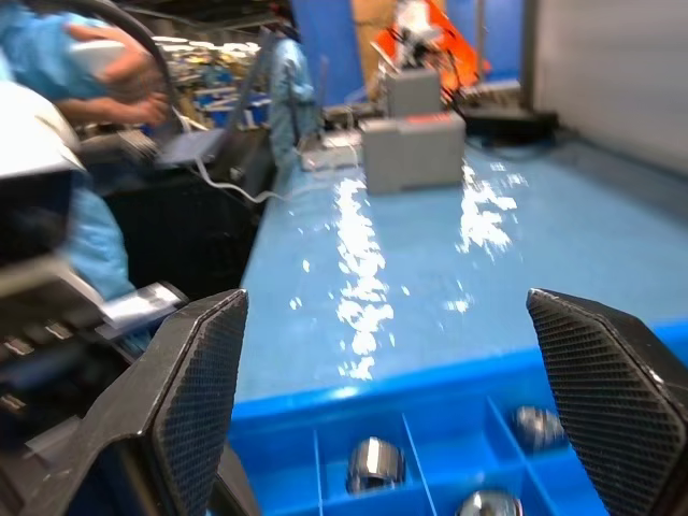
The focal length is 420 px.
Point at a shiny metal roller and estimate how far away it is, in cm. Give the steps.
Location: (376, 464)
Endpoints: (348, 468), (403, 458)
Size in pixels = sqrt((403 - 348)**2 + (468 - 458)**2) = 56 px
Real size ~ 3.1 cm
Depth = focal length * real size / size in pixels = 420 * 3.1 / 56 = 23.2 cm
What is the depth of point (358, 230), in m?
0.60
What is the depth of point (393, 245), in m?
0.54
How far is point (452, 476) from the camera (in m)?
0.22
